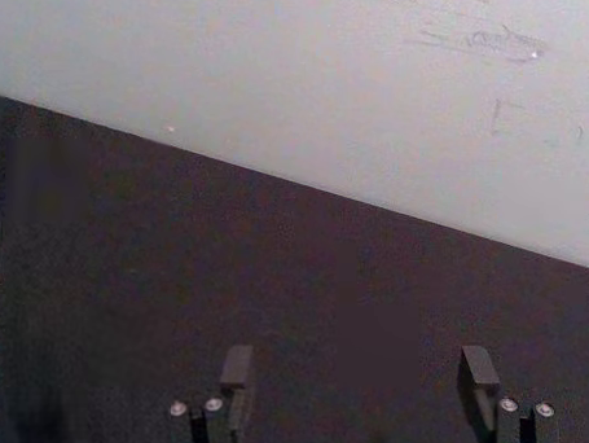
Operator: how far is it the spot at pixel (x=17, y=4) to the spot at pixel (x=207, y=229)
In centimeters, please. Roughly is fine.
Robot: 24 cm
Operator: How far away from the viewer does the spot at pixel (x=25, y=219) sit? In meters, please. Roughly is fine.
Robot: 0.35 m
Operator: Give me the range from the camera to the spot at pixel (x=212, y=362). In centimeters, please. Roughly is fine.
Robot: 29 cm
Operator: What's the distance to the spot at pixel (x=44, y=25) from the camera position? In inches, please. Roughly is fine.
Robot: 16 in
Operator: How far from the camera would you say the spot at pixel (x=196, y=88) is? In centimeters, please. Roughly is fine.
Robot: 41 cm
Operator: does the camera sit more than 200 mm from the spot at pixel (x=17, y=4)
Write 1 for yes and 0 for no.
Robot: 1
